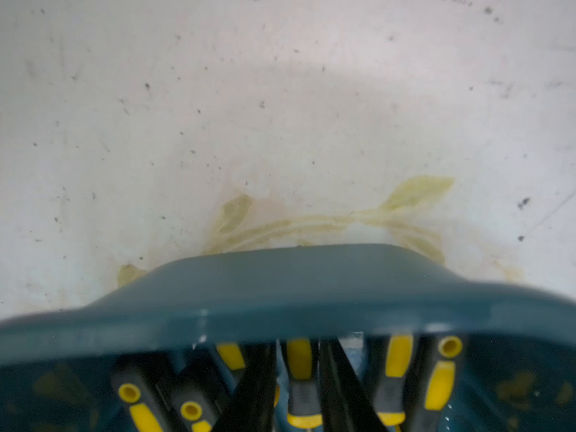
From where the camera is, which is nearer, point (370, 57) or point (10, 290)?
point (370, 57)

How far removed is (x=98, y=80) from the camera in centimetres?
9.7

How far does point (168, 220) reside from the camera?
10.5cm

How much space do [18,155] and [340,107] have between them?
0.439 feet

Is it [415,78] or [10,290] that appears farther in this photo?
[10,290]

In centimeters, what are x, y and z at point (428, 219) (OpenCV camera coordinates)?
(5.8, 0.1, 9.7)

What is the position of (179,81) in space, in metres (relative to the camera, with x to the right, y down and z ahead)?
(-0.042, -0.049, 0.095)

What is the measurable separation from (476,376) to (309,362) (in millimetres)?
65

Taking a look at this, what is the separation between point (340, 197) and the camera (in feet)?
0.322

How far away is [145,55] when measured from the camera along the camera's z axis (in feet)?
0.309

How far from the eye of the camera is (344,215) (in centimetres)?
9.9

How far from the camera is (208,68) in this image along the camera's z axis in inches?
3.68

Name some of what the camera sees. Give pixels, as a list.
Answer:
- storage box (294, 284)

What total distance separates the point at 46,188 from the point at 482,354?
18.4 centimetres

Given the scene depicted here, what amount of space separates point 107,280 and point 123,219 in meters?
0.028

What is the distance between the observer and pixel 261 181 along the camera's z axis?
0.099m

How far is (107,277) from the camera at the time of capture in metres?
0.112

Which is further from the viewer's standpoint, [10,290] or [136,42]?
[10,290]
